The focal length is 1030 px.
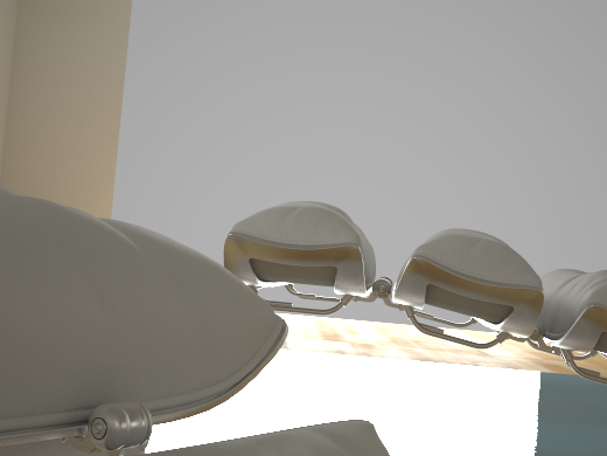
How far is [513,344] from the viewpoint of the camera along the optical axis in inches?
231

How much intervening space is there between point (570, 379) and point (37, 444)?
311cm

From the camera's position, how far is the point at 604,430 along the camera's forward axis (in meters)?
2.70

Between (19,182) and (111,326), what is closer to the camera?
(111,326)

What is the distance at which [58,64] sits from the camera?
22.5ft

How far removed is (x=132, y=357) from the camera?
1.55ft

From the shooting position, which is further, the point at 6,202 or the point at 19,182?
the point at 19,182

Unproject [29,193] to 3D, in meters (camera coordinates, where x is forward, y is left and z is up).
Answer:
(6.84, 1.79, 0.23)

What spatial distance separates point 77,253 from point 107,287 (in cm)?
2

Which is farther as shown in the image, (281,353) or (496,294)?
(281,353)

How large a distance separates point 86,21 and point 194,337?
6.67 m

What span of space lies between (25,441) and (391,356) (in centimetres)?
402

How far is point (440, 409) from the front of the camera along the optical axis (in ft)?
9.27

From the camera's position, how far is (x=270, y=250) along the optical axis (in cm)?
92

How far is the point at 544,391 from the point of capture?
3539mm

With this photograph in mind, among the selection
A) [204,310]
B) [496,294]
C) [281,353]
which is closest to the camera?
[204,310]

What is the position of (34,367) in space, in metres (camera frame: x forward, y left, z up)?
(0.43, 0.11, -0.06)

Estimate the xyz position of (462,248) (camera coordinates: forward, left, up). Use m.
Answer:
(0.92, -0.14, -0.02)

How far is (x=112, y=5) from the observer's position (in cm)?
689

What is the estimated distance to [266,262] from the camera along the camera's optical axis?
94 cm

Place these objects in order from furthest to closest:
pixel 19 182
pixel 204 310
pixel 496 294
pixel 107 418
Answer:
pixel 19 182 > pixel 496 294 > pixel 204 310 > pixel 107 418

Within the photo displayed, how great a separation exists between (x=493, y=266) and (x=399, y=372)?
2.87m

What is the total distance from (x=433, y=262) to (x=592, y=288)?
160mm
